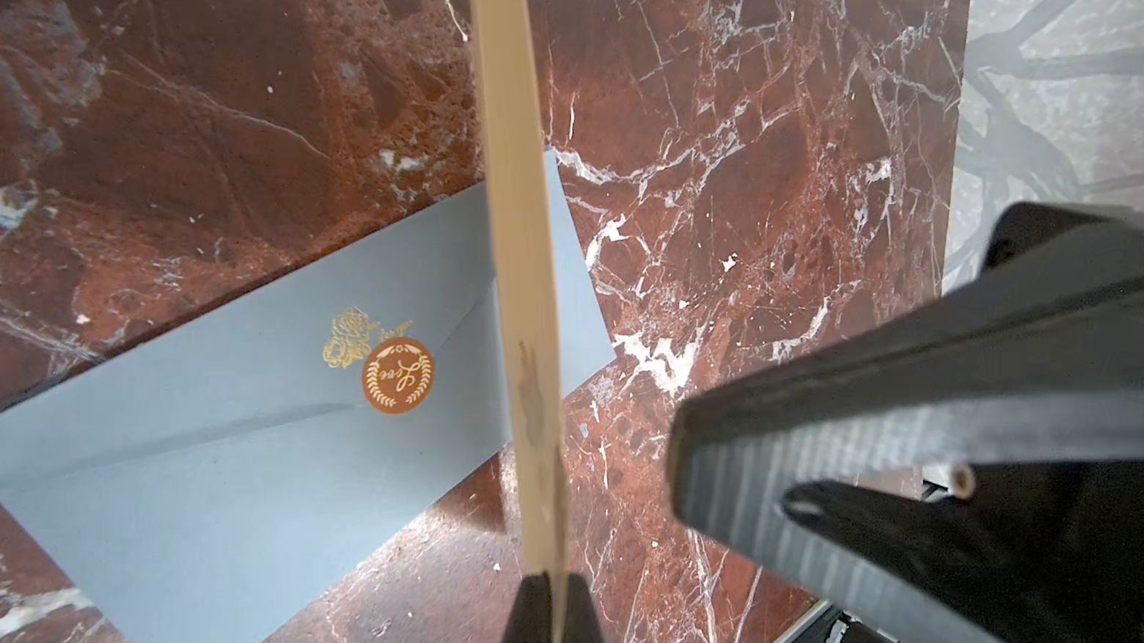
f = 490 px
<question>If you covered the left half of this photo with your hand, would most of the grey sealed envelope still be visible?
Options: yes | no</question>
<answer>no</answer>
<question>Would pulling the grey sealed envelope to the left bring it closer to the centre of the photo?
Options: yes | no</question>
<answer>no</answer>
